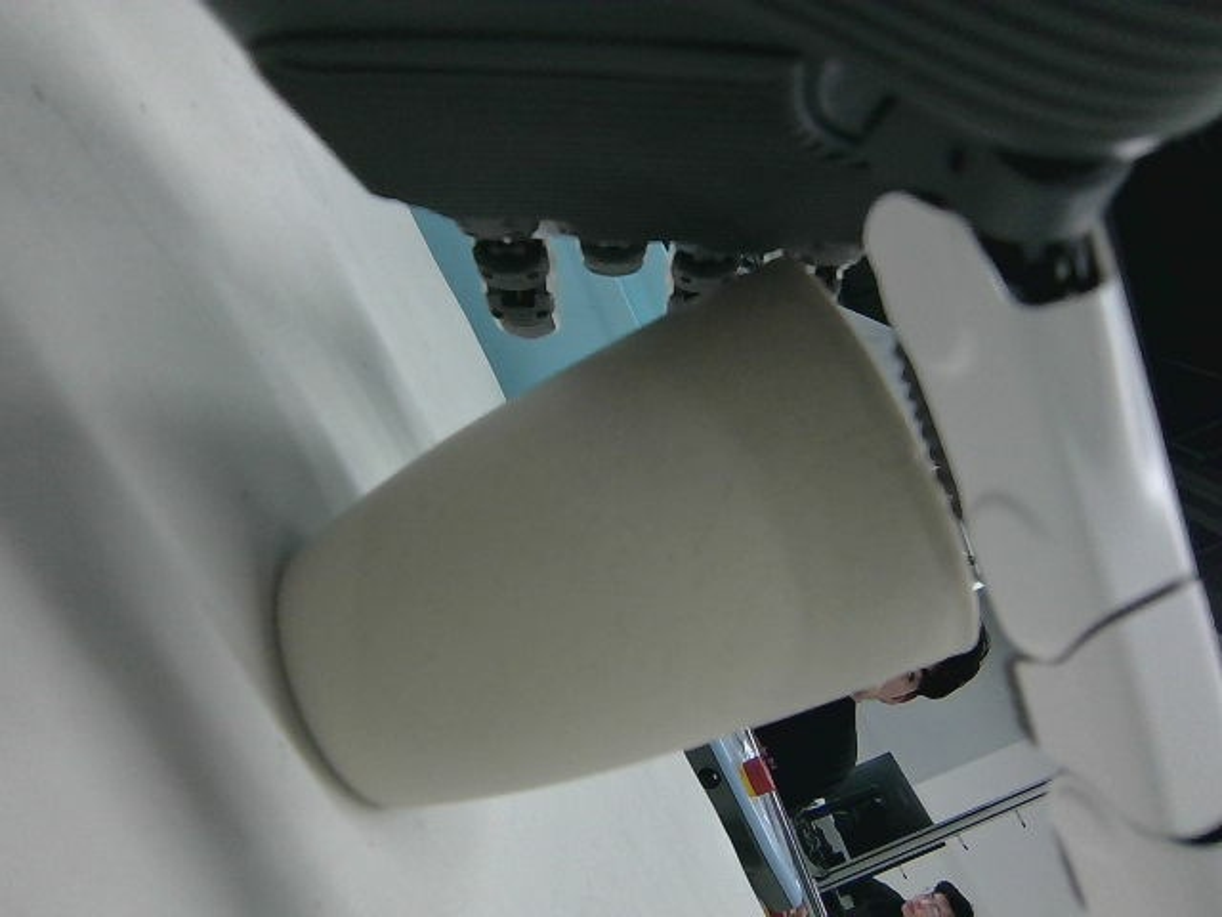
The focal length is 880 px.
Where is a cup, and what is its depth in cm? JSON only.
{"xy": [632, 554], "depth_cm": 10.2}
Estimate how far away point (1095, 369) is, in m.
0.069
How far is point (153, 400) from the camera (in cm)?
11.1
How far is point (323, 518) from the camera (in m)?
0.145
